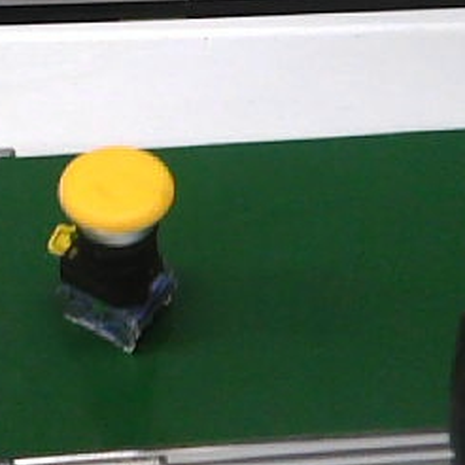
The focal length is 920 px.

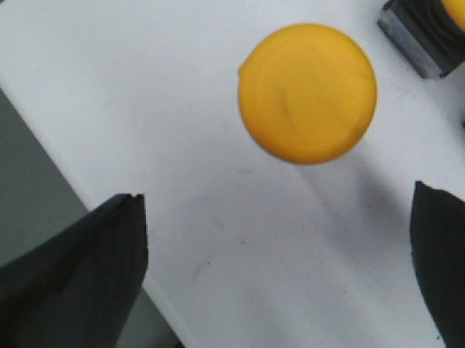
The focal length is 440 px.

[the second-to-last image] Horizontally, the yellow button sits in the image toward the left.
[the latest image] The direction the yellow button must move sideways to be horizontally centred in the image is left.
